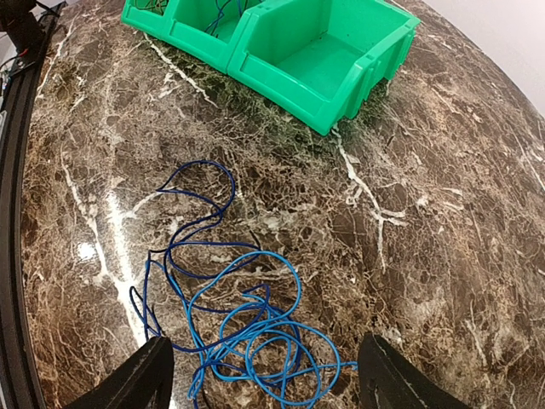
(1) Report the distance the three-compartment green bin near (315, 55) lies ahead of the fingertips along the gripper's heading.
Solution: Approx. 11.8 inches.
(2) Which horizontal and vertical shift centers the end effector on the three-compartment green bin?
Solution: Adjust 2.3 inches right and 4.4 inches up.
